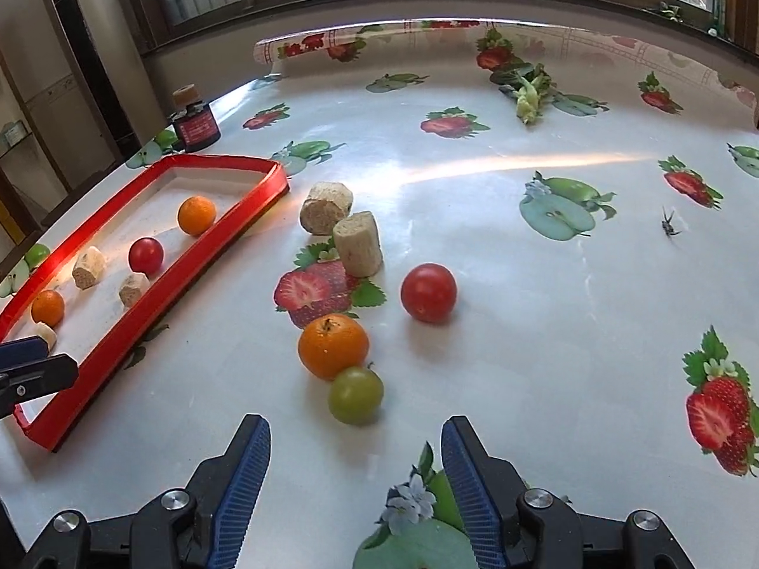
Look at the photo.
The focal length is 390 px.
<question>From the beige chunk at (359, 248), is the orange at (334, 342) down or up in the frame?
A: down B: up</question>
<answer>A</answer>
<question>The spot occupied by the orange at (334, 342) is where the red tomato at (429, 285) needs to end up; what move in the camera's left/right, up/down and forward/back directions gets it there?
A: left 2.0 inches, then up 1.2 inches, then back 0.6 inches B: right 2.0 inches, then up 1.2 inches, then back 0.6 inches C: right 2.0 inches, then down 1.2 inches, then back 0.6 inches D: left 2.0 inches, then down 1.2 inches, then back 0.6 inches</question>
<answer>D</answer>
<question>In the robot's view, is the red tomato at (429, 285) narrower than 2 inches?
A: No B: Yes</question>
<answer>B</answer>
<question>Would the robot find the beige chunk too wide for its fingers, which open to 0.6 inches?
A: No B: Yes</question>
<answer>B</answer>
